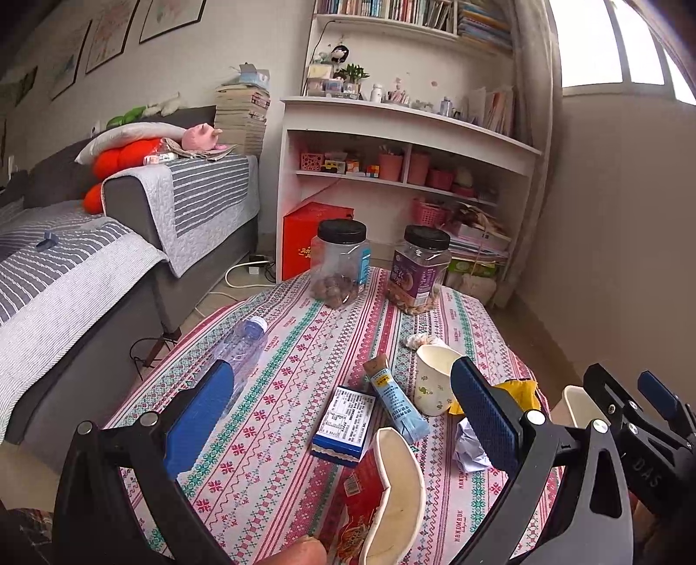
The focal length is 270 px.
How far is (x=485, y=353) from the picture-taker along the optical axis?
444 millimetres

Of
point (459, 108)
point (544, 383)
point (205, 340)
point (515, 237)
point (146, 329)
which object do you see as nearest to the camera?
point (205, 340)

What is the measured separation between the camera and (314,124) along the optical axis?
0.81 meters

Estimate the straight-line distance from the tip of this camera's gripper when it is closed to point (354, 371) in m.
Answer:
0.28

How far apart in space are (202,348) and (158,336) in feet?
1.38

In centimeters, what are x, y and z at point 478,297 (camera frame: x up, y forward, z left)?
(-4.4, 106.2, -59.3)

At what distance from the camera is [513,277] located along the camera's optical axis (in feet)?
3.29

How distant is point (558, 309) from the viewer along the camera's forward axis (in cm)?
78.3

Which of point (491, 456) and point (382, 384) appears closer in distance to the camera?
point (491, 456)

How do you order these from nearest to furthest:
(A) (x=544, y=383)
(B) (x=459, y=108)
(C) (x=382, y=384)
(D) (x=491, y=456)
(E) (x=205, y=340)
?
(D) (x=491, y=456) → (C) (x=382, y=384) → (E) (x=205, y=340) → (A) (x=544, y=383) → (B) (x=459, y=108)

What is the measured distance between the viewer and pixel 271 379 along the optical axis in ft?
1.19

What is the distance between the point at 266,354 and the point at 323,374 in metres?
0.10

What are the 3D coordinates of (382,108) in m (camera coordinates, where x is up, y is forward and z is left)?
(0.607, 0.754, -0.134)

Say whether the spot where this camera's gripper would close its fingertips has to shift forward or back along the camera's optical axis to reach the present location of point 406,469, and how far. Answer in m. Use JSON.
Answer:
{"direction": "forward", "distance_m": 0.052}

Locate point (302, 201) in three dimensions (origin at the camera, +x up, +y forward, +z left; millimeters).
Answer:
(415, 1245, 196)

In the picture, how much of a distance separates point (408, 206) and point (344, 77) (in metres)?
0.76

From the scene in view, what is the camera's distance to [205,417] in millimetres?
79

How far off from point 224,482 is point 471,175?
52.44 inches

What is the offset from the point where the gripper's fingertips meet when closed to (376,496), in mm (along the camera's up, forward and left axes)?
(-142, 43, -29)

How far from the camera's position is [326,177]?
123.7 centimetres

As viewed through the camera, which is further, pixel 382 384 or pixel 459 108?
pixel 459 108

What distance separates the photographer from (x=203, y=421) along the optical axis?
0.252ft

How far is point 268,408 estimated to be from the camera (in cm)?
31.6

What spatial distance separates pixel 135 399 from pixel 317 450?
26.5 centimetres

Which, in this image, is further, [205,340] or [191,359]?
[205,340]

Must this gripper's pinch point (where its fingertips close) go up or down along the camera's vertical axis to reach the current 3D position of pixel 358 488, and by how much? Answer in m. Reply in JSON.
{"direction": "down", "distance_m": 0.170}

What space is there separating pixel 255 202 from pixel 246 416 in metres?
1.09
